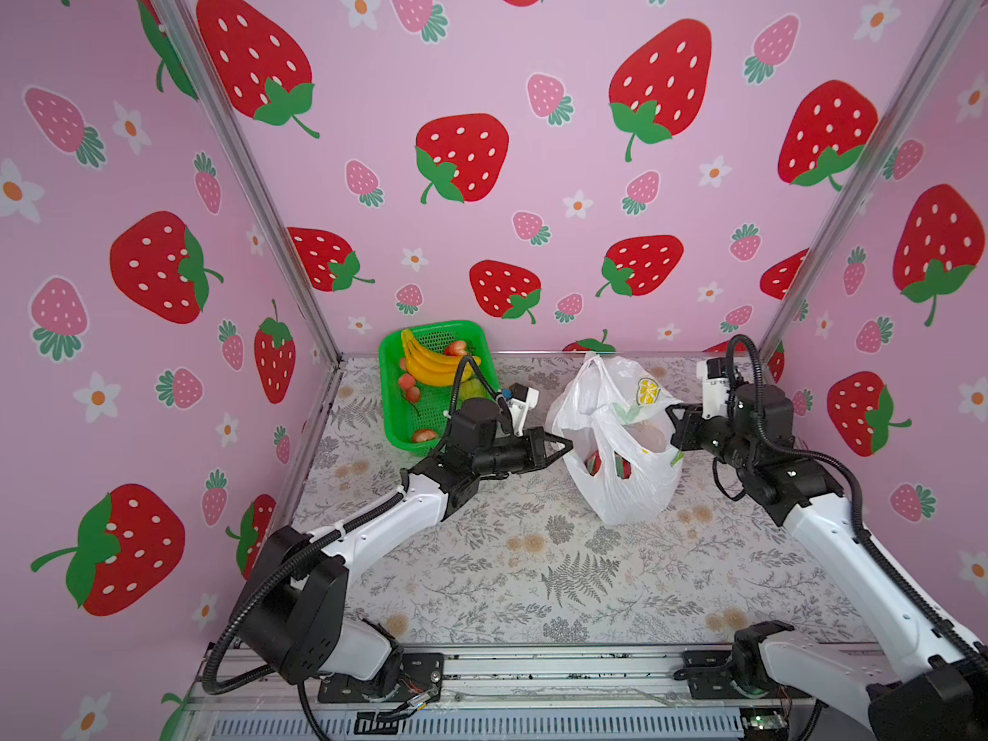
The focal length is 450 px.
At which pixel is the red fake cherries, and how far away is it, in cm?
(407, 382), 113.3 cm
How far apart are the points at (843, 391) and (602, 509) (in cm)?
59.6
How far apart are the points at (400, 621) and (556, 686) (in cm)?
29.6
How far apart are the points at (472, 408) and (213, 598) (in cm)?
59.9
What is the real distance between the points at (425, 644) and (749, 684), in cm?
52.9
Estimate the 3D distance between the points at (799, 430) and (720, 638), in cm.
59.5
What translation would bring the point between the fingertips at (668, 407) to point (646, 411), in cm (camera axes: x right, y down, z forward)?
-3.5, 0.8, 0.9
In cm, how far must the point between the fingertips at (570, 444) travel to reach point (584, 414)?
6.2
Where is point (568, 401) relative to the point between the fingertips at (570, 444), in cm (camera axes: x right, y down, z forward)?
-0.5, -7.6, -0.6
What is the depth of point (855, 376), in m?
0.930
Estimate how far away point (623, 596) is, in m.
0.842
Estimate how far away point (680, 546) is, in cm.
90.4
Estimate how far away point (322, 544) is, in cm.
46.3
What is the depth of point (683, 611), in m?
0.826
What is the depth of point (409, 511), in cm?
55.0
